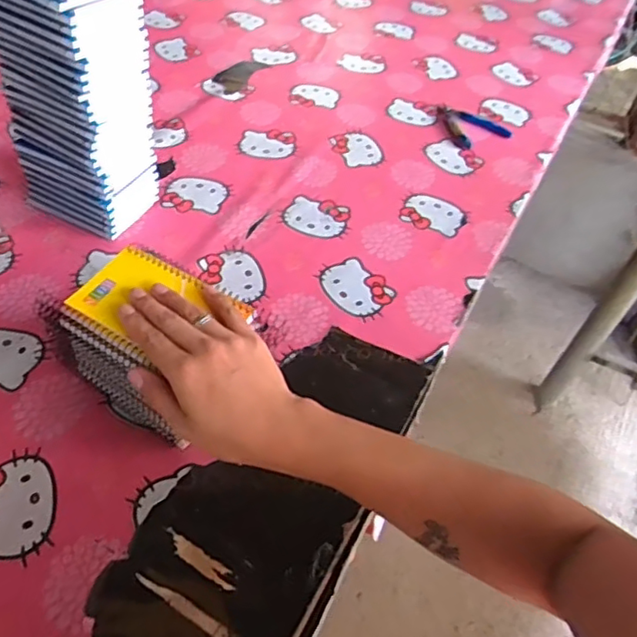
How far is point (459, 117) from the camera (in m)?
0.910
